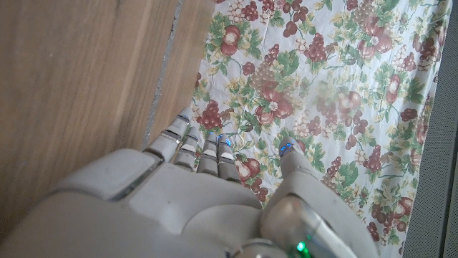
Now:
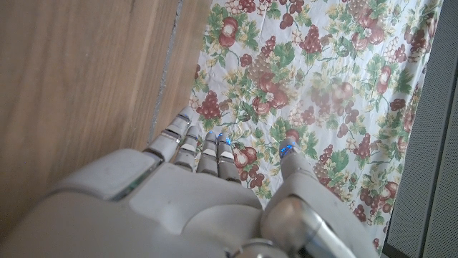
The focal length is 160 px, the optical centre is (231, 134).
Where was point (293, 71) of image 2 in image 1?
[298, 79]
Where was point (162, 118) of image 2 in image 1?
[158, 129]
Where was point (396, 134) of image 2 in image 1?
[409, 146]
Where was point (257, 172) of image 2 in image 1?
[261, 186]
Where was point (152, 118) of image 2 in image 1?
[144, 130]
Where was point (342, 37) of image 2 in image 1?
[348, 45]
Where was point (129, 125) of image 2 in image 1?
[114, 139]
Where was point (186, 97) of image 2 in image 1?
[186, 106]
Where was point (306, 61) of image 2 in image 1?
[311, 70]
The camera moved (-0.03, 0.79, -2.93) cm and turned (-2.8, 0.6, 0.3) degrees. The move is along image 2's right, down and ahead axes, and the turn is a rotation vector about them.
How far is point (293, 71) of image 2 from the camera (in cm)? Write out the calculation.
In image 1: (298, 79)
Lens distortion: small
Corrected for the turn = (298, 79) rotated by (2.8, -0.6, -0.3) degrees = (297, 70)
Parallax in x = 297 − 293 = 4 px, too small to triangulate
Depth ≈ 56.9 cm
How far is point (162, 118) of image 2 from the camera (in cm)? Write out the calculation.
In image 1: (158, 129)
Lens distortion: small
Corrected for the turn = (158, 129) rotated by (2.8, -0.6, -0.3) degrees = (156, 122)
Parallax in x = 156 − 162 = -6 px, too small to triangulate
Depth ≈ 32.6 cm
